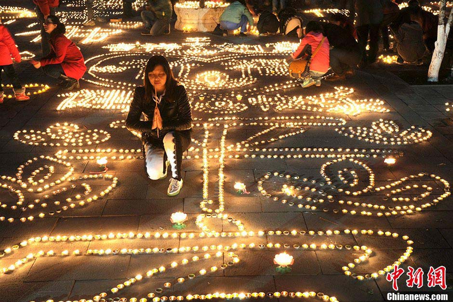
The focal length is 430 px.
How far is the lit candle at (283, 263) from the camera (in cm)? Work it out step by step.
Endpoints: (273, 261), (294, 261)
Real span: about 17.8 cm
Span in pixels = 294 - 273 = 21 px
Depth = focal length * real span / span in pixels = 430 * 17.8 / 21 = 364.5 cm
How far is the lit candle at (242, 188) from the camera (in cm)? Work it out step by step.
Endpoints: (233, 185), (250, 192)
Real span: about 19.8 cm
Span in pixels = sqrt((250 - 233)^2 + (192 - 185)^2) = 18 px
Depth = focal length * real span / span in pixels = 430 * 19.8 / 18 = 473.0 cm
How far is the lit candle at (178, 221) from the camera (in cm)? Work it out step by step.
Endpoints: (178, 211), (178, 229)
Real span: about 17.5 cm
Span in pixels = 229 - 211 = 18 px
Depth = focal length * real span / span in pixels = 430 * 17.5 / 18 = 418.1 cm
